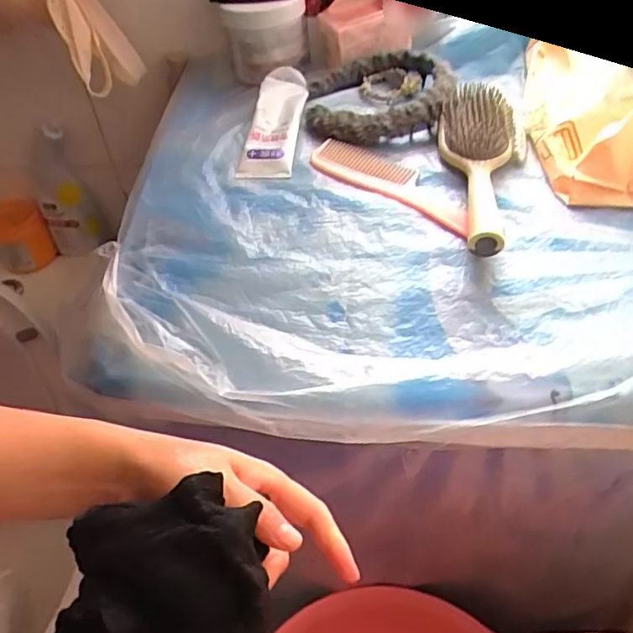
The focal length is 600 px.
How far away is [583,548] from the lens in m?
0.594

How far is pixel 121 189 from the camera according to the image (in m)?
0.977

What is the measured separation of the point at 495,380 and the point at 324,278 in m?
0.168

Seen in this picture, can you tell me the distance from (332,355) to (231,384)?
84mm

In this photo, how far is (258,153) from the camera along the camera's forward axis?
0.605 meters

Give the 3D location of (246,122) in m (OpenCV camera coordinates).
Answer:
(-0.076, -0.211, 0.648)

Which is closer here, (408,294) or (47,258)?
(408,294)

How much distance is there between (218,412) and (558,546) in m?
0.373

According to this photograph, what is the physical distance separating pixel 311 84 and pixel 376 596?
2.044 ft

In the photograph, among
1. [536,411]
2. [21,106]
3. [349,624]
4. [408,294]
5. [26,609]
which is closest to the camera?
[536,411]

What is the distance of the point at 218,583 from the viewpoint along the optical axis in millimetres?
264

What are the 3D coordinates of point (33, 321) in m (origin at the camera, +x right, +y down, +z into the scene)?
(-0.402, 0.007, 0.845)

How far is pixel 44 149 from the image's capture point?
0.918 meters

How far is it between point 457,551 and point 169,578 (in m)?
0.453

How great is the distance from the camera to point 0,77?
2.766ft

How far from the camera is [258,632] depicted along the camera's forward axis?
26.5 cm

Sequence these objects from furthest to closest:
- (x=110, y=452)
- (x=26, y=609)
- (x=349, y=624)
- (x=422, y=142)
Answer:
(x=26, y=609) > (x=349, y=624) > (x=422, y=142) > (x=110, y=452)

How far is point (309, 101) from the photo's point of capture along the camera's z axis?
0.654 meters

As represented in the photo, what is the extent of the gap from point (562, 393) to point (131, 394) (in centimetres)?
35.1

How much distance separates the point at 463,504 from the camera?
21.76 inches

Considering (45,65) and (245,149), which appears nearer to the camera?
(245,149)

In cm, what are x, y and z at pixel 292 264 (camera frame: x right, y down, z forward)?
(-2.1, -4.6, 53.4)
